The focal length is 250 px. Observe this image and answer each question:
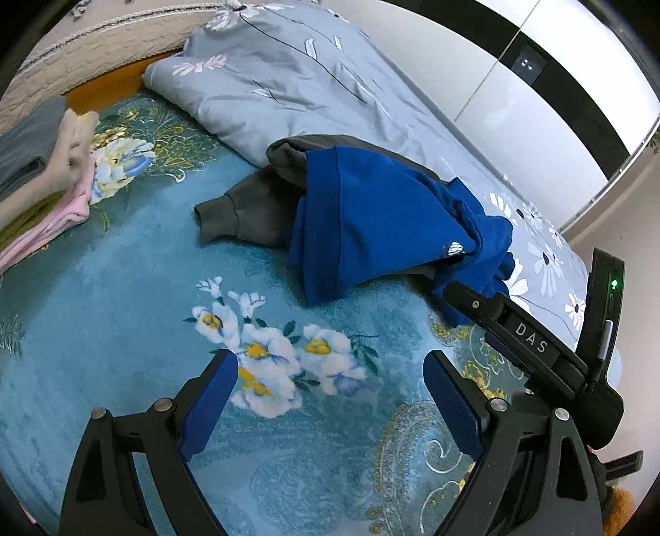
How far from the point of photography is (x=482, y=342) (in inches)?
15.63

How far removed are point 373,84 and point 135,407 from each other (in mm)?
832

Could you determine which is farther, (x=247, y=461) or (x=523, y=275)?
(x=523, y=275)

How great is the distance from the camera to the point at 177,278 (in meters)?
0.282

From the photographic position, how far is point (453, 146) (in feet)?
2.200

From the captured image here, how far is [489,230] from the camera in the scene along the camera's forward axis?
0.376 meters

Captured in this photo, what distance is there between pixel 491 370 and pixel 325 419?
0.317 meters

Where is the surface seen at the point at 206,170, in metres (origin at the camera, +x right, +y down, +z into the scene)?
(-0.228, -0.212, 0.398)

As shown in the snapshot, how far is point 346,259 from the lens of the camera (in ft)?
0.975

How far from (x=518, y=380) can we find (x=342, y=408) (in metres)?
0.382

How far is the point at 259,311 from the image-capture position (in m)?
0.302

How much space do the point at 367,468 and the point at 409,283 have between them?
0.287 metres

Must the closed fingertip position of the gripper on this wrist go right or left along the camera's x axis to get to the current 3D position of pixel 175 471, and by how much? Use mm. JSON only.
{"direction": "left", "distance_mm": 41}

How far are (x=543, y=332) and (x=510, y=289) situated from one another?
0.378m

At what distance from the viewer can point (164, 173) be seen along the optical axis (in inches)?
14.31

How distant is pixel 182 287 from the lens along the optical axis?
278 mm

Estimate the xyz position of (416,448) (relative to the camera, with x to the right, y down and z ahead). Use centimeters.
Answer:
(11.7, 22.0, 27.3)

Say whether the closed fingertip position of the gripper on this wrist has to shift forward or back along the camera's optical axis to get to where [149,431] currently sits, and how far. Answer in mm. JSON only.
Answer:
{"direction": "back", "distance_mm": 75}

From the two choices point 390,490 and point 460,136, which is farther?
point 460,136

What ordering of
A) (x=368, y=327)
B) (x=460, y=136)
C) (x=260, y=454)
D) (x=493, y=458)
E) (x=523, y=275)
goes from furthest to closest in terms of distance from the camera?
(x=460, y=136), (x=523, y=275), (x=368, y=327), (x=260, y=454), (x=493, y=458)

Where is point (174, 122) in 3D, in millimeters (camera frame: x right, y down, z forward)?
(-383, -402, 447)

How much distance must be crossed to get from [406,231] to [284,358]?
0.711 feet

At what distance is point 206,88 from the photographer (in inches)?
16.27

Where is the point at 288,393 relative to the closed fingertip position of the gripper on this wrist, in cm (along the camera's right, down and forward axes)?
(-4.6, 9.0, 13.7)

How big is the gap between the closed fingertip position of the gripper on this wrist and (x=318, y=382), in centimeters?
17.8

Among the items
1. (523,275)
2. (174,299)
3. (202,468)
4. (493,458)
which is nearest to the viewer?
(493,458)

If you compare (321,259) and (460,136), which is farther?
(460,136)
